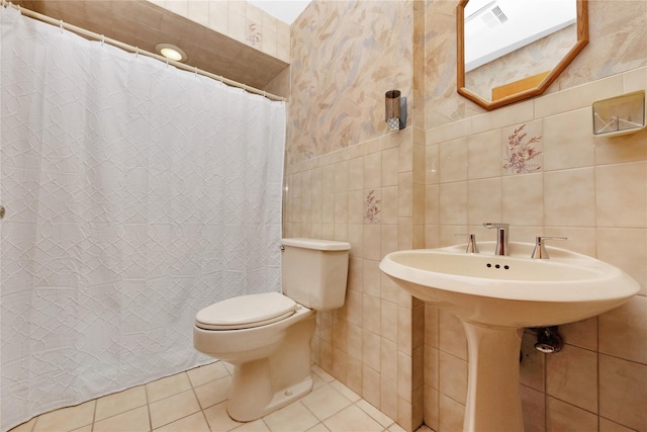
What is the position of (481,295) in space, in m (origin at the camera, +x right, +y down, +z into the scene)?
(0.28, 0.14, 0.47)

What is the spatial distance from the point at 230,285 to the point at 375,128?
1.19 meters

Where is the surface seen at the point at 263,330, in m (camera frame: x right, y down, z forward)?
(-0.24, 0.45, 1.05)

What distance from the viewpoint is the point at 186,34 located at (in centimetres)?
157

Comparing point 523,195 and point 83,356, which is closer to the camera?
point 523,195

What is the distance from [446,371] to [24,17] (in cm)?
217

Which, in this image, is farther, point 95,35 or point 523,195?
point 95,35

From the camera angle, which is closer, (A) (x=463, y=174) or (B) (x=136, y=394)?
(A) (x=463, y=174)

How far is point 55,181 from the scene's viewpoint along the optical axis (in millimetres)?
1118

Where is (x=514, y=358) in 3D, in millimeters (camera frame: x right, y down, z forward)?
(509, 381, 707)

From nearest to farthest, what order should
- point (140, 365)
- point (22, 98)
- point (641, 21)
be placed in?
point (641, 21) < point (22, 98) < point (140, 365)

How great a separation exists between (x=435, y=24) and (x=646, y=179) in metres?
0.89

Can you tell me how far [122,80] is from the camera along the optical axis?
4.12 ft

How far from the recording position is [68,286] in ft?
3.78

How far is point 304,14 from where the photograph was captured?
1.68 metres

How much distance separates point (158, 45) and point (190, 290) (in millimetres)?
1492

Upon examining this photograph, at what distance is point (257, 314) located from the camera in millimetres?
1081

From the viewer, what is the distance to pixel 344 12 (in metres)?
1.39

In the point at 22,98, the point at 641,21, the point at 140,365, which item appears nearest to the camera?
the point at 641,21

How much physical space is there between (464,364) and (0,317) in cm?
176

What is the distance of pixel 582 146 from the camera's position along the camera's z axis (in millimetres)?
745

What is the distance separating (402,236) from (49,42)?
1.67 meters

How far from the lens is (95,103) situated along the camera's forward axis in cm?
120
